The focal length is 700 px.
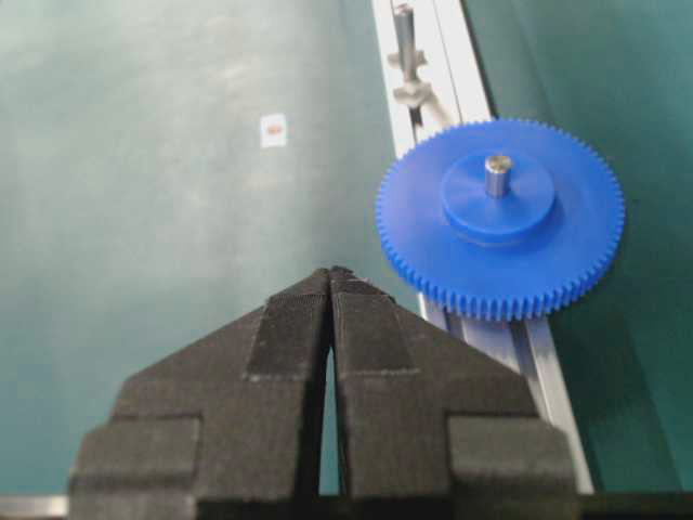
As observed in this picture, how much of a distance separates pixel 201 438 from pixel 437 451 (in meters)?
0.027

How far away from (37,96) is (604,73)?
406 mm

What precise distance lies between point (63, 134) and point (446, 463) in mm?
486

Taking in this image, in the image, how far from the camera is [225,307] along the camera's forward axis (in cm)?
39.4

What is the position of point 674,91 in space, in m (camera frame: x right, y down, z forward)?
(0.204, -0.110, 0.433)

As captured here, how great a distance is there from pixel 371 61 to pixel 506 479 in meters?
0.448

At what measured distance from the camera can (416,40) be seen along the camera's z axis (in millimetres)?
462

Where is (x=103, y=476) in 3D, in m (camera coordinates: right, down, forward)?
(-0.026, 0.023, 0.077)

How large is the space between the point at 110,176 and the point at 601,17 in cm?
35.0

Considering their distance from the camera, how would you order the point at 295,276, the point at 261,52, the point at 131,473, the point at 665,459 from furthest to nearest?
1. the point at 261,52
2. the point at 295,276
3. the point at 665,459
4. the point at 131,473

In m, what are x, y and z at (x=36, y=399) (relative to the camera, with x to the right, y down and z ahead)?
(-0.165, 0.069, 0.378)

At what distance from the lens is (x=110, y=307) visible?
406 millimetres

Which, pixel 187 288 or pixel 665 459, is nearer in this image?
pixel 665 459

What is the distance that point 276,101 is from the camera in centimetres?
48.6

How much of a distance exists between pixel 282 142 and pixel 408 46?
0.340 feet

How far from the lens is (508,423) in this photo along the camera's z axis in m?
0.082

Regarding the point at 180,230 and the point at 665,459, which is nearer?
the point at 665,459

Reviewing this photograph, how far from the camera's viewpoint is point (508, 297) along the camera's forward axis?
306 millimetres

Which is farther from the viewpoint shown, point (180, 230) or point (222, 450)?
point (180, 230)

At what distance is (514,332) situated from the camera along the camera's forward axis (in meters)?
0.341

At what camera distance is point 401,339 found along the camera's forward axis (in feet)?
0.359

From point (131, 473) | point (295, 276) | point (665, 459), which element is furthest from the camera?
point (295, 276)

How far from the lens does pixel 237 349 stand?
106 mm
